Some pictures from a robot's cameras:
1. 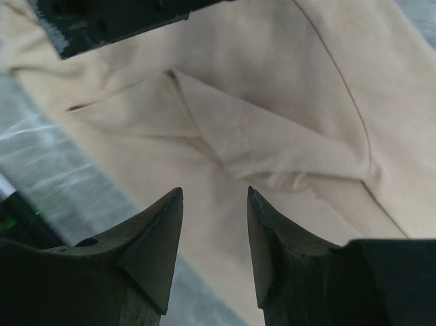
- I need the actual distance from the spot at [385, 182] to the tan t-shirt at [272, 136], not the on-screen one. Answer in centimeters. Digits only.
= 9.0
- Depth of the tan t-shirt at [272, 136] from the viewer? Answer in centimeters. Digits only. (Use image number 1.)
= 20.1
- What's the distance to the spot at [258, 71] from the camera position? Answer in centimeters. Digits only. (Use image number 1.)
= 19.8
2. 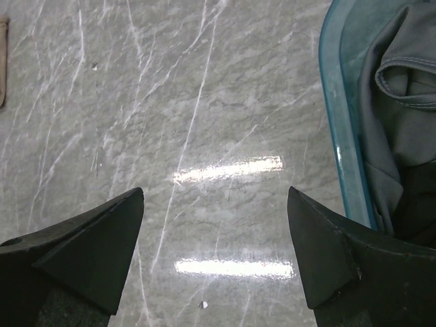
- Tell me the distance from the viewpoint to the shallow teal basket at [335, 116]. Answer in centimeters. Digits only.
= 18.0
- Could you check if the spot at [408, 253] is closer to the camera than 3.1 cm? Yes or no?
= no
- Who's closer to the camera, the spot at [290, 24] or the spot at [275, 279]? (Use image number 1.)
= spot at [275, 279]
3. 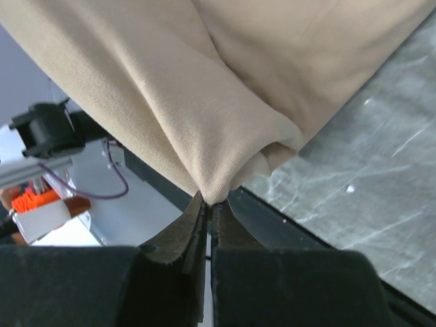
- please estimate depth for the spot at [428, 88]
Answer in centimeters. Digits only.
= 18.8
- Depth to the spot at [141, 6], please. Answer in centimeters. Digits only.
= 20.3
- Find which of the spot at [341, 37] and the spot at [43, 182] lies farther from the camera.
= spot at [43, 182]
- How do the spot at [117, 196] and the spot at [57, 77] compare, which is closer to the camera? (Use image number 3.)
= spot at [57, 77]
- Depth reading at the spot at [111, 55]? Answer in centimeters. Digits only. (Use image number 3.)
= 15.7
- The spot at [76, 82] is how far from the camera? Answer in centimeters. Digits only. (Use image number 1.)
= 21.1
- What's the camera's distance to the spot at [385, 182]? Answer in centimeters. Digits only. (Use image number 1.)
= 19.6
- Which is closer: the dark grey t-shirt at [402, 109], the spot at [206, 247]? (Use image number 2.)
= dark grey t-shirt at [402, 109]
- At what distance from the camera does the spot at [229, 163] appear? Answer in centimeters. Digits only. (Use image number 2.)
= 30.2
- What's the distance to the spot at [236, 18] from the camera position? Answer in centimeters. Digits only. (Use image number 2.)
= 31.8
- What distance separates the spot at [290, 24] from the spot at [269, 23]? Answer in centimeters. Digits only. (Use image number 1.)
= 1.5
